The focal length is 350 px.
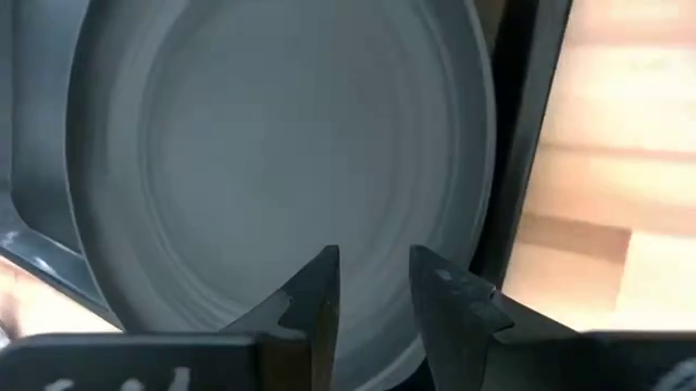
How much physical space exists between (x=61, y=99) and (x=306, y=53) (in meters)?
0.24

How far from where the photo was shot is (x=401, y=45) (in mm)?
152

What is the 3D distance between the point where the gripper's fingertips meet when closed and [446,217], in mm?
50

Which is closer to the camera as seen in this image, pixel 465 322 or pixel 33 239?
pixel 465 322

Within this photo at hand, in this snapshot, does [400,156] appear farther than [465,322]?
Yes

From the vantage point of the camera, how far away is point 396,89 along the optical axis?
155 mm

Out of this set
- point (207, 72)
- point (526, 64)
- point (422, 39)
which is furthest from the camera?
point (207, 72)

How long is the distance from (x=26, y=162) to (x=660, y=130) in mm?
445

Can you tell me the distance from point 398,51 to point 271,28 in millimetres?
72

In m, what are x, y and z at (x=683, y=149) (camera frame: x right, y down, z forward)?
(0.119, -0.017, 0.123)

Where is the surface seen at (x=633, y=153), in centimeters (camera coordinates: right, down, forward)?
(10.4, -1.6, 12.6)

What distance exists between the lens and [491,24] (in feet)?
0.43

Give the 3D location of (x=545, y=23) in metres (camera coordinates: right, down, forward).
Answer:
(0.070, -0.061, 0.123)

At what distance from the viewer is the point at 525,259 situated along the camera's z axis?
0.14m

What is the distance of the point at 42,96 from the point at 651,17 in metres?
0.40

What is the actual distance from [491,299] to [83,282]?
0.30 m

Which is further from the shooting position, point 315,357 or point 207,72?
point 207,72

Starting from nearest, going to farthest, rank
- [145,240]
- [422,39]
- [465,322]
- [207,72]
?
1. [465,322]
2. [422,39]
3. [207,72]
4. [145,240]

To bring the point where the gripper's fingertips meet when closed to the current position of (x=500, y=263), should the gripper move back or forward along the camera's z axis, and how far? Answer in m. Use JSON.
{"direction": "forward", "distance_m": 0.027}

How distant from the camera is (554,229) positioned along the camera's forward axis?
13.8 centimetres

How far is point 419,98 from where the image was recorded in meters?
0.15

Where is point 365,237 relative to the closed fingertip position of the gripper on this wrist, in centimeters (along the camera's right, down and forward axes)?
(-0.1, 0.0, 5.7)

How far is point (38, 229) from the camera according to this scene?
0.32 metres

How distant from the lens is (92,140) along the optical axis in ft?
0.79

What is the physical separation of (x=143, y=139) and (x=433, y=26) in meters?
0.19

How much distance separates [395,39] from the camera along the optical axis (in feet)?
0.50

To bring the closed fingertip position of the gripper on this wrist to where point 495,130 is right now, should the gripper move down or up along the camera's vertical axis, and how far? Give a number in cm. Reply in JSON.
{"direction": "up", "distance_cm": 4.4}
